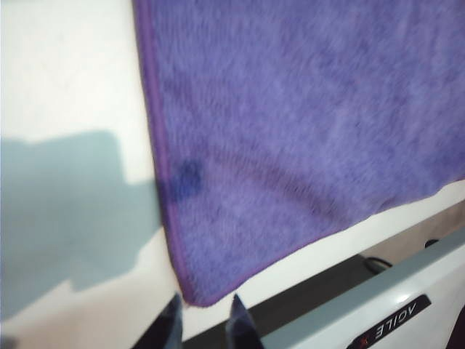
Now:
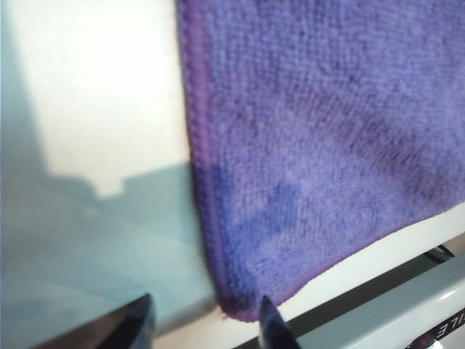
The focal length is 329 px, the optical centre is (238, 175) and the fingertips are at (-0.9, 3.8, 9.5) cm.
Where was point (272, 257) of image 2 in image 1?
[218, 260]
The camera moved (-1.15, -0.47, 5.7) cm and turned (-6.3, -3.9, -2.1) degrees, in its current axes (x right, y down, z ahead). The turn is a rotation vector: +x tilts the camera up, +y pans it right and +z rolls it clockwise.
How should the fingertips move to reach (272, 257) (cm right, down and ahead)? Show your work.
Match in image 1: (218, 260)
Lens distortion: small
Without the rotation = (218, 260) rotated by (6.3, 3.9, 2.1) degrees = (238, 222)
Shift in y = 222 − 257 = -35 px
Pixels from centre = 222 − 175 = 47 px
Depth = (focal length × move down − pixels from centre × move ahead) / shift = (329 × (-0.47) − 47 × 5.7) / (-35) = (-154.63 − 267.9) / (-35) = -422.53 / (-35) = 12.1 cm
Right of the camera = (x − centre x) × depth / focal length = (272 − 238) × 12.1 / 329 = 1.3 cm
Down from the camera = (y − centre y) × depth / focal length = (257 − 175) × 12.1 / 329 = 3.0 cm
Offset = (right, down, depth) − fingertips = (1.3, 3.0, 12.1) − (-0.9, 3.8, 9.5) = (2.2, -0.8, 2.6) cm
Between the fingers? no
